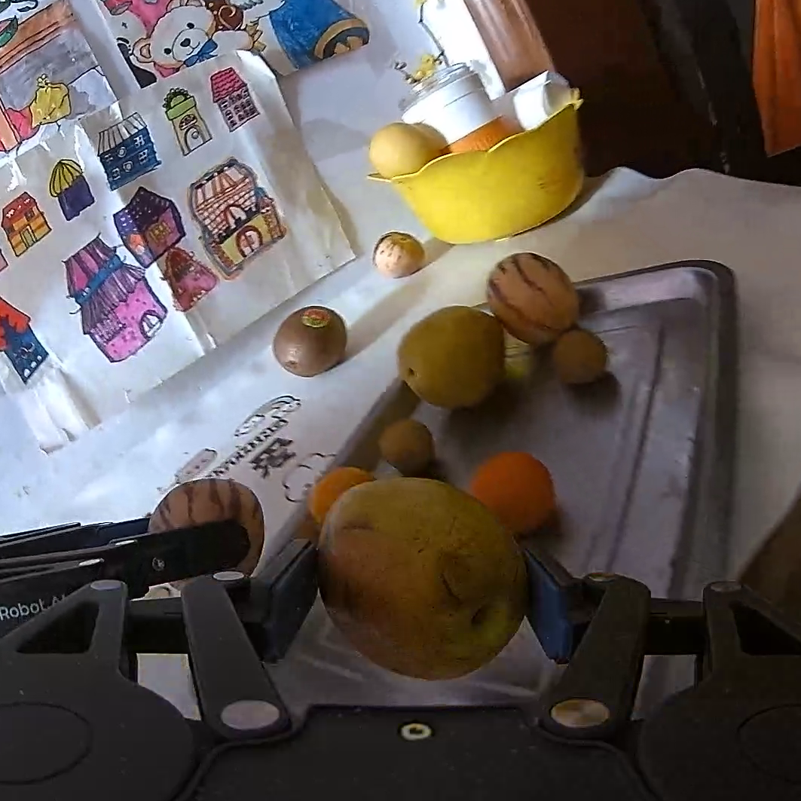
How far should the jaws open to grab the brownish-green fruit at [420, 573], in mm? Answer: Probably around 45 millimetres.
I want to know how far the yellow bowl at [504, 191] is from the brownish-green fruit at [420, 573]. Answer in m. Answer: approx 0.414 metres
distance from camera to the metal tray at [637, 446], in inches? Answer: The camera is 9.0 inches from the metal tray at [637, 446].
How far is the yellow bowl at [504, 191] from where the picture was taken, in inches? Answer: I'd estimate 17.7 inches.
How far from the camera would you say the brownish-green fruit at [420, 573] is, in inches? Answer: 4.3 inches or so.
